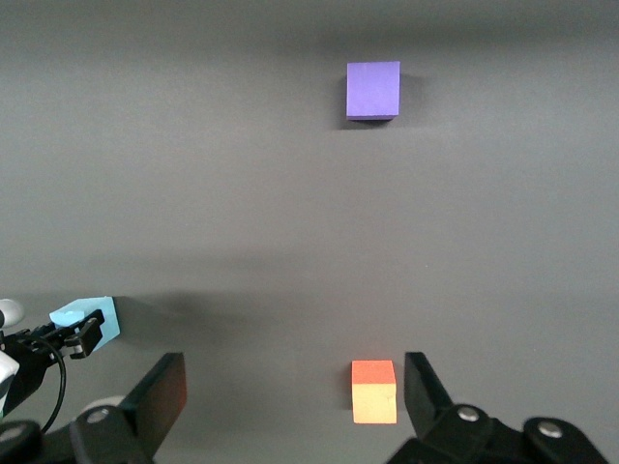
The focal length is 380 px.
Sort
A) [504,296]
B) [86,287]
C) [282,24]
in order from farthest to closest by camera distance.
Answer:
[86,287] → [504,296] → [282,24]

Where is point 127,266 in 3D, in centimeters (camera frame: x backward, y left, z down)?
(-58.3, 28.9, 5.1)

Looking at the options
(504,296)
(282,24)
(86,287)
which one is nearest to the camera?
(282,24)

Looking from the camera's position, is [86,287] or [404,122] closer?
[404,122]

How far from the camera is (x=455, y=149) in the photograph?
50.1 cm

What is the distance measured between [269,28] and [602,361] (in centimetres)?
66.2

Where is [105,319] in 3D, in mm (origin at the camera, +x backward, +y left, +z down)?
(-565, 314, 131)

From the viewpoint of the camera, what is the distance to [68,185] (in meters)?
0.57

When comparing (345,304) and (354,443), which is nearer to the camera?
(345,304)

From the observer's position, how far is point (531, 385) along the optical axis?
1.818ft

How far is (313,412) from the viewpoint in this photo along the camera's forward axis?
60.0 cm

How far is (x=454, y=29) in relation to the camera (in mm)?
473

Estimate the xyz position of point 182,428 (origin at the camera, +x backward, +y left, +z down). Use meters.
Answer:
(-0.631, 0.220, 0.332)

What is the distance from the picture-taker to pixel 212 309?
583 millimetres

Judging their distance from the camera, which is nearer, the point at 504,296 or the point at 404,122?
the point at 404,122

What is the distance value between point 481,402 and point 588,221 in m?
0.30

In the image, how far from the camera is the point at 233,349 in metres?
0.59

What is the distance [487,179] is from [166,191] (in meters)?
0.46

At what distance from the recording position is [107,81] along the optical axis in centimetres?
53.0

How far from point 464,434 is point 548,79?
0.52 m

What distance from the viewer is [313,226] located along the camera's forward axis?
541mm

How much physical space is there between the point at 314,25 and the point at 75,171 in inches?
16.12
